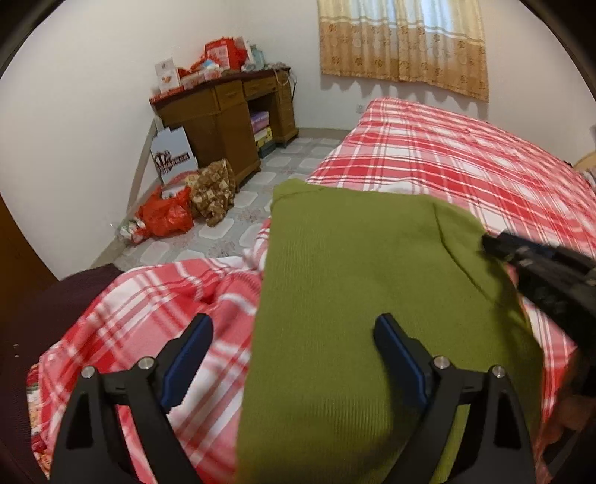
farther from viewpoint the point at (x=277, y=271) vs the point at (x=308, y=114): The point at (x=308, y=114).
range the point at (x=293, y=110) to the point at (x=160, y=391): 2.37 meters.
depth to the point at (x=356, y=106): 1.69 meters.
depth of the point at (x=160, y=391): 0.06 meters.
